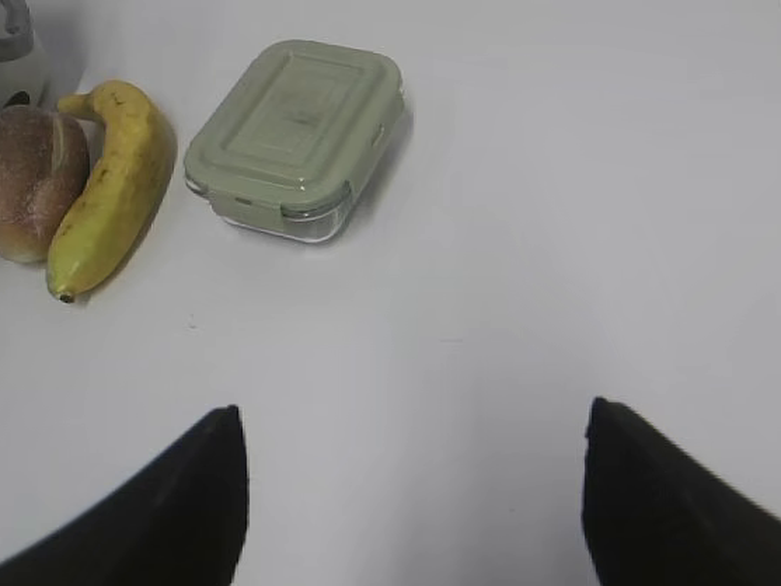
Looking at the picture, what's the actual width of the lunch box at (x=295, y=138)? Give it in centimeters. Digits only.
10.5
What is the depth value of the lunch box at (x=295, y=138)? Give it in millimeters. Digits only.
403
